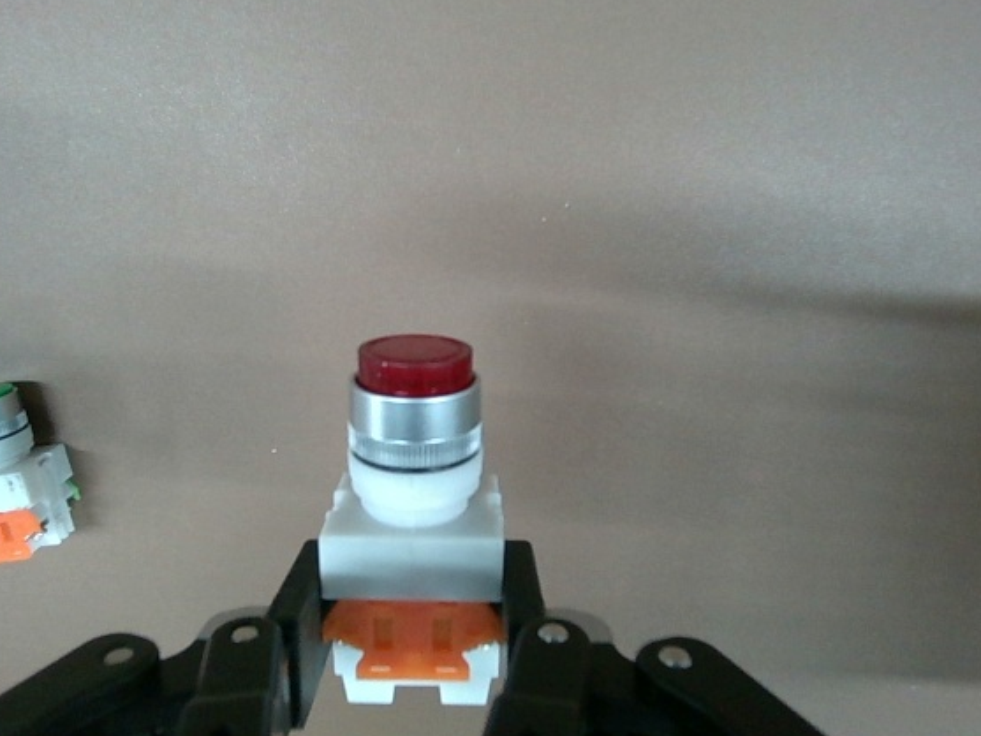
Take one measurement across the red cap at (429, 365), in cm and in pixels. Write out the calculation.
True size: about 2.3 cm
Opposite edges: (358, 365), (472, 365)
Size in pixels = 472 - 358 = 114 px
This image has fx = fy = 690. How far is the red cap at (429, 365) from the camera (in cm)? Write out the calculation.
Distance = focal length * true size / size in pixels = 690 * 2.3 / 114 = 13.9 cm
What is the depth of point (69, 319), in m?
0.257
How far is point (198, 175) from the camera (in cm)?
24.5
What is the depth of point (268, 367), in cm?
26.3
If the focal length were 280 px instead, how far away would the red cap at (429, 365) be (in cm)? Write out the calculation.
Distance = focal length * true size / size in pixels = 280 * 2.3 / 114 = 5.6 cm
